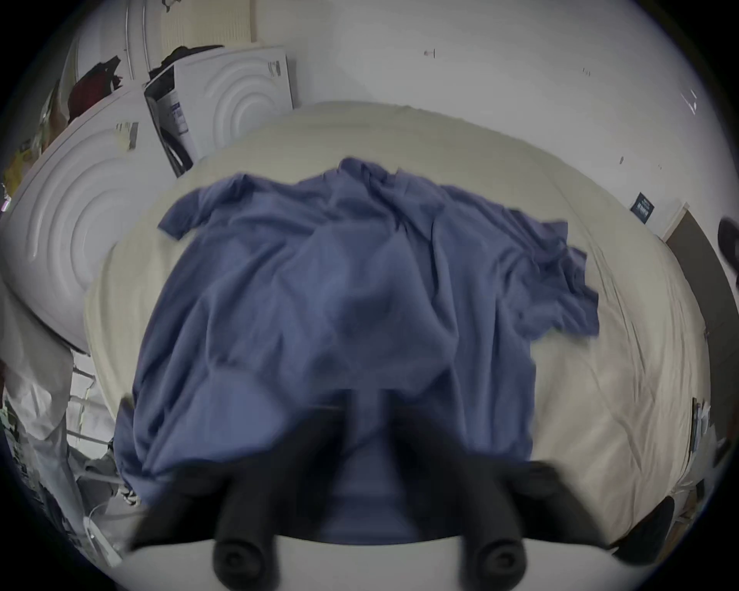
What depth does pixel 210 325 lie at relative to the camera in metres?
0.15

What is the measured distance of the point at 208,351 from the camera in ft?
0.47

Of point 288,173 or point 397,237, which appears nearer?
point 397,237

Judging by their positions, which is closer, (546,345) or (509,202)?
(546,345)

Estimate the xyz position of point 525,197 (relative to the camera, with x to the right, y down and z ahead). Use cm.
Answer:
(26.9, -17.1, 29.0)

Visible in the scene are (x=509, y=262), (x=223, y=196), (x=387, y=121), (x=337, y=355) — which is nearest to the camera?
(x=337, y=355)

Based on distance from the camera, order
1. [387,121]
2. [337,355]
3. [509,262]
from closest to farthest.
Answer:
1. [337,355]
2. [509,262]
3. [387,121]

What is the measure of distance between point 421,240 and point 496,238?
3.29 inches

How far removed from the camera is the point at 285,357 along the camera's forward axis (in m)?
0.15

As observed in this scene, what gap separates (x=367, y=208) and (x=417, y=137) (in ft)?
1.19

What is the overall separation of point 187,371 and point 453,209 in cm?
30.8

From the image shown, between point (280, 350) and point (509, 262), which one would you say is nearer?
point (280, 350)

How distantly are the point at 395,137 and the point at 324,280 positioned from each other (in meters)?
0.42

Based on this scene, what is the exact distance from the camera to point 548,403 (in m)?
0.13

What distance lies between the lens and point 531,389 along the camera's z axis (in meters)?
0.13

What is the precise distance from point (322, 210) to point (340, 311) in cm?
12.3

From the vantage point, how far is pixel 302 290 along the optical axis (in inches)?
6.92

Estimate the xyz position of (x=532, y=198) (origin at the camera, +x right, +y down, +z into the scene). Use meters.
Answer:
(0.287, -0.172, 0.291)

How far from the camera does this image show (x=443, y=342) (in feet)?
0.49

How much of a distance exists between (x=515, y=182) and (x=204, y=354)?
0.52 metres

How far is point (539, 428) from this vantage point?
11.6 cm

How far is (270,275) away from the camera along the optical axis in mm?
188

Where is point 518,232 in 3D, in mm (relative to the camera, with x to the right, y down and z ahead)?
(178, -77, 216)
